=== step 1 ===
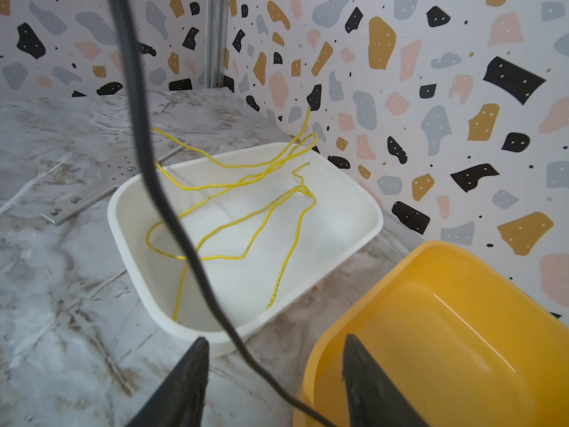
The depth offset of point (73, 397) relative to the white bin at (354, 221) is -14.2cm.
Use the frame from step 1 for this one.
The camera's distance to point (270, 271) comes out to 25.0cm.
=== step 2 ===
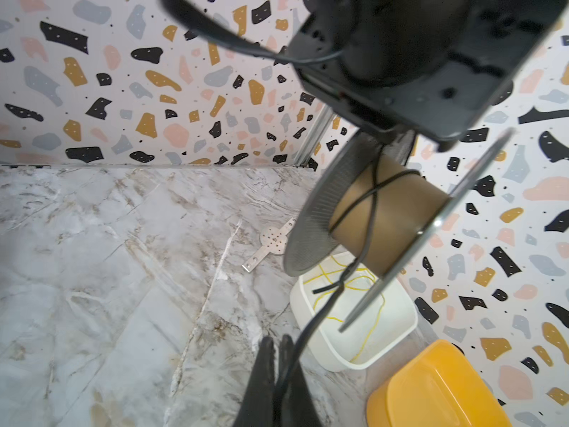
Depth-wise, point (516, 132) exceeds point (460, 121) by 34.8cm.
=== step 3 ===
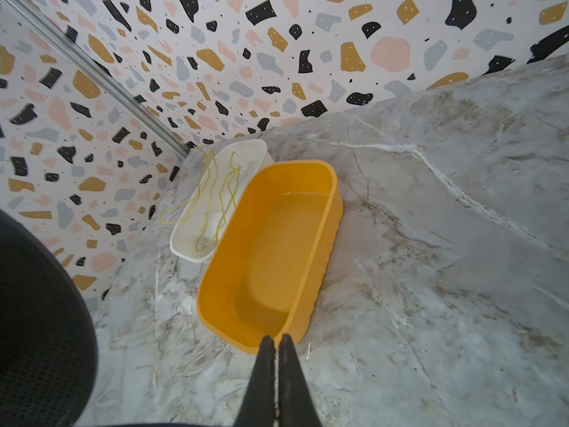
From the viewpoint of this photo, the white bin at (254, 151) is 49.4cm away.
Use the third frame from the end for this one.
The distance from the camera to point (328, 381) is 19.0cm.
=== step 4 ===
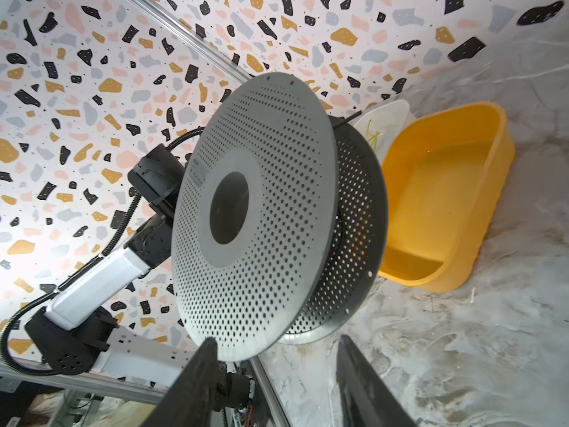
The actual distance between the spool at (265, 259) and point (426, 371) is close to 28.4cm.
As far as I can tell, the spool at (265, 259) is 14.2cm from the camera.
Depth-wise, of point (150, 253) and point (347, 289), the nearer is point (347, 289).
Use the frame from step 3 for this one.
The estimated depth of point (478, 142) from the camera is 30.0cm.
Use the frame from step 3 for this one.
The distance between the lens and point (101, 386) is 45.6cm.
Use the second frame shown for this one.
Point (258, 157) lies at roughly 72.6cm from the camera.
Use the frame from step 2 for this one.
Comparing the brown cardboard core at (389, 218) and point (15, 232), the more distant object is point (15, 232).
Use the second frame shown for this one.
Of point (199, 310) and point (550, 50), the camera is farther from point (550, 50).
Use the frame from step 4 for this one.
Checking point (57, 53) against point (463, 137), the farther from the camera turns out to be point (57, 53).
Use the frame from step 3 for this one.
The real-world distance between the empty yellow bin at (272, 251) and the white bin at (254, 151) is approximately 21.3cm.
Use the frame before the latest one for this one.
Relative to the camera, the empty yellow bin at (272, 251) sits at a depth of 38.3cm.
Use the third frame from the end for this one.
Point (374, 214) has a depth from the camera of 19.1cm.
